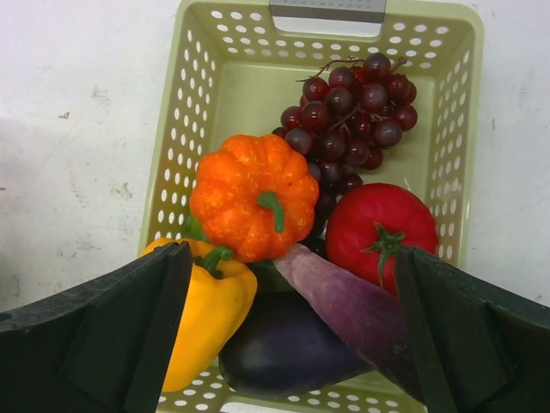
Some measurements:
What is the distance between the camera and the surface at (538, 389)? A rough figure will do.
about 60 mm

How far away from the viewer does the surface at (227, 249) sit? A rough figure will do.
about 227 mm

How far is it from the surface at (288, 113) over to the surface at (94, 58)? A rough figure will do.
about 217 mm

